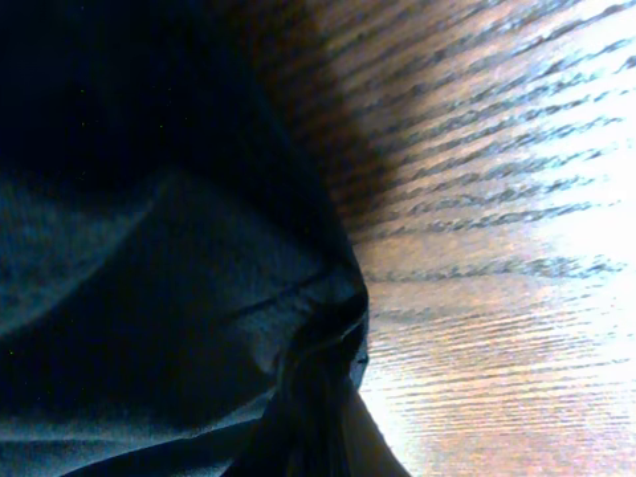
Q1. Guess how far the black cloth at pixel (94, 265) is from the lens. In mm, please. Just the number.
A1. 79

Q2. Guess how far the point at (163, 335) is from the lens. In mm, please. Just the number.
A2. 93

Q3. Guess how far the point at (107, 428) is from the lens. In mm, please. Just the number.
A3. 105

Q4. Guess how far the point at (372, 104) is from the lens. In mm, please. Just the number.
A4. 59

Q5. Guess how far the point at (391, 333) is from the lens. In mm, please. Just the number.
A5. 88

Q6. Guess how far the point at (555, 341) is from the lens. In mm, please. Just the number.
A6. 80

